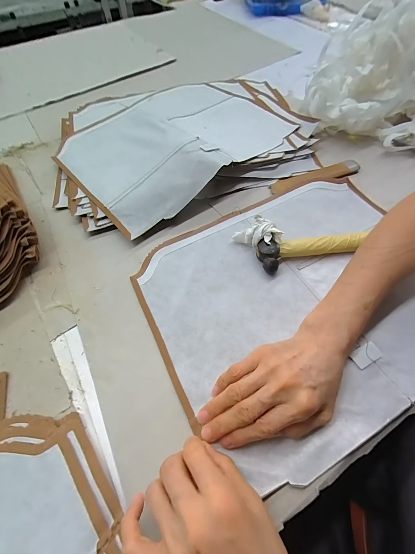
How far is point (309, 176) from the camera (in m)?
0.440
